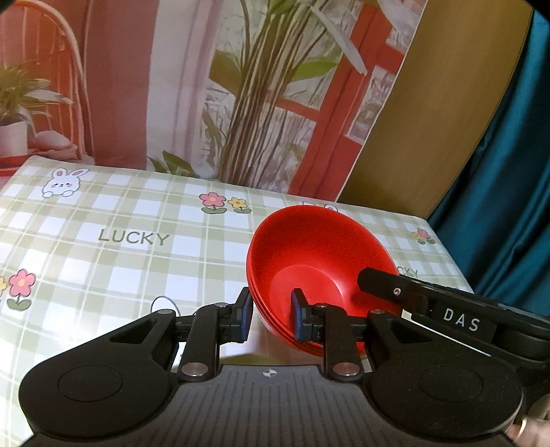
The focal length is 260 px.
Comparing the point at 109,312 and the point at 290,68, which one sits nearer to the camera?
the point at 109,312

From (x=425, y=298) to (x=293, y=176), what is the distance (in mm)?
353

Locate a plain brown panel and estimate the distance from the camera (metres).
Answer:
(430, 120), 0.378 metres

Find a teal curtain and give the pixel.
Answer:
(509, 189)

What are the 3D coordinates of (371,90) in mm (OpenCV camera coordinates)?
(168, -231, 349)

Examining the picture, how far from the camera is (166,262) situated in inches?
10.76

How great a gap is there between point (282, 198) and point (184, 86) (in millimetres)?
246

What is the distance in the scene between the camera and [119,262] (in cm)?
25.3

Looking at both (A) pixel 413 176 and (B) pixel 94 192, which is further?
(A) pixel 413 176

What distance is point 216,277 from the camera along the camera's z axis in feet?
0.916

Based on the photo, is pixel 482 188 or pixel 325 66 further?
pixel 482 188

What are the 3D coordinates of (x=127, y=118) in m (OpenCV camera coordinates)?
(-0.227, -0.185, 0.342)

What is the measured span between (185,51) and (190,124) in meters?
0.122

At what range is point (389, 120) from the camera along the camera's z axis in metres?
0.382

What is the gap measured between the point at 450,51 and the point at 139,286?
0.580 m

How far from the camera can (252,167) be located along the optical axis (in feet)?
1.445

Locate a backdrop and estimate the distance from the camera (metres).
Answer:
(213, 86), 0.330 metres

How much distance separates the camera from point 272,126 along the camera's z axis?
0.386 metres

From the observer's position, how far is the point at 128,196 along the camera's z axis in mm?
330

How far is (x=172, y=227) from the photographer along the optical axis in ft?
1.029

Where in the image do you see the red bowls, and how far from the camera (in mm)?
(309, 261), 213 mm
